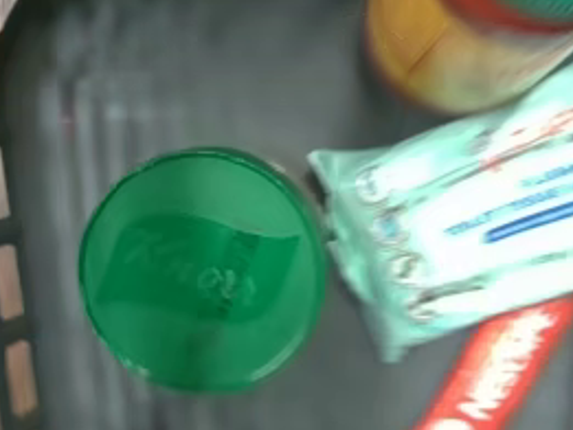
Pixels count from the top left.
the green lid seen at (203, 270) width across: 6.5 cm
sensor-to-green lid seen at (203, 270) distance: 18.5 cm
